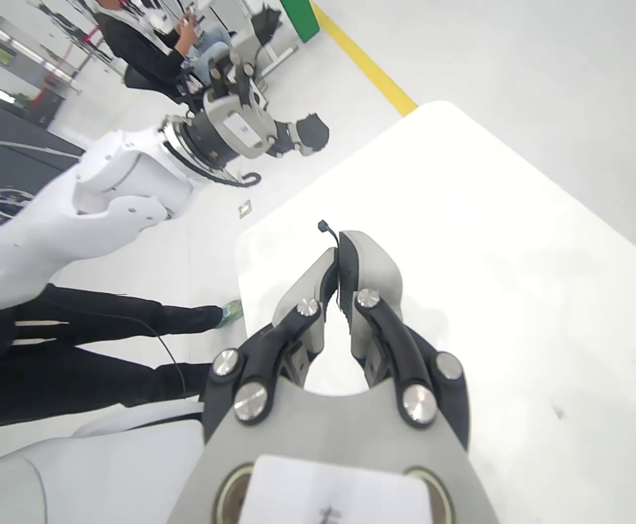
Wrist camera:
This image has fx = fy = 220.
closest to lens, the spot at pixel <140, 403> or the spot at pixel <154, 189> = spot at pixel <154, 189>
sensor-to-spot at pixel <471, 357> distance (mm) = 295
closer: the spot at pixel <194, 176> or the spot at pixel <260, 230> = spot at pixel <194, 176>
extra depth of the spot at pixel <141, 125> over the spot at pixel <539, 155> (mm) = 2056
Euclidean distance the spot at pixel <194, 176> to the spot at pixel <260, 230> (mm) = 294
